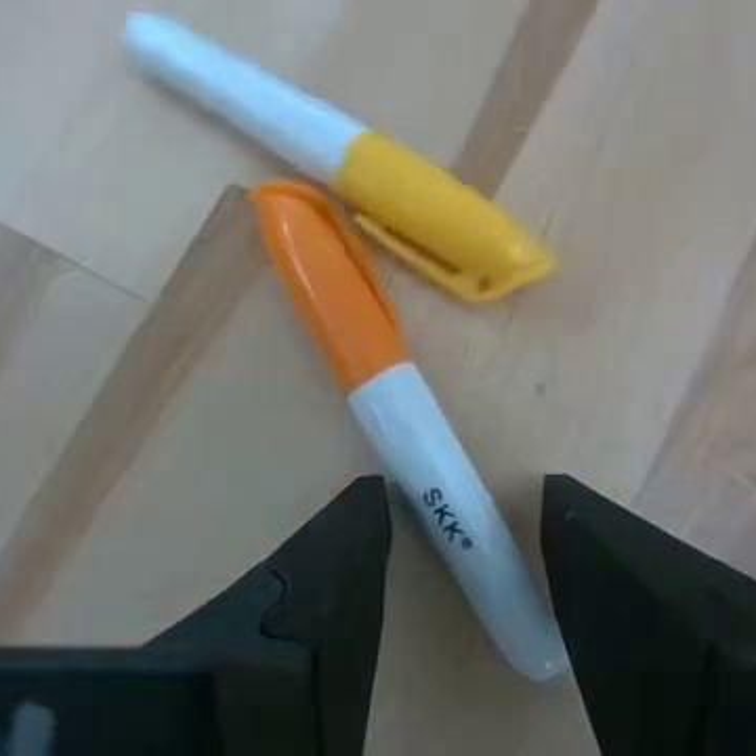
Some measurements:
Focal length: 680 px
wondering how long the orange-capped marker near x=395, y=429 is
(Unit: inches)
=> approximately 3.1 inches
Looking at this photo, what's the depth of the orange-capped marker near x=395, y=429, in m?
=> approximately 0.093 metres
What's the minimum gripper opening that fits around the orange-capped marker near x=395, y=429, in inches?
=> approximately 0.4 inches
